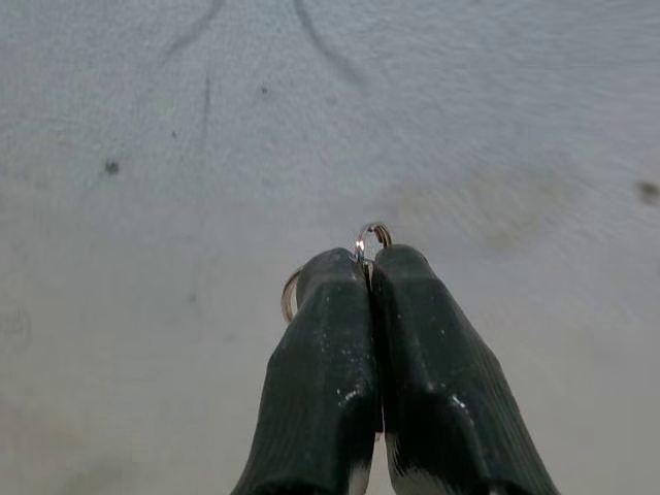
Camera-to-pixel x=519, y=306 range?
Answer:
19.9 cm.
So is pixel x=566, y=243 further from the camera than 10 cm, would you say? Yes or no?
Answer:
Yes.
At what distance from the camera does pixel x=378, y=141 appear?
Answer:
18.7 cm.
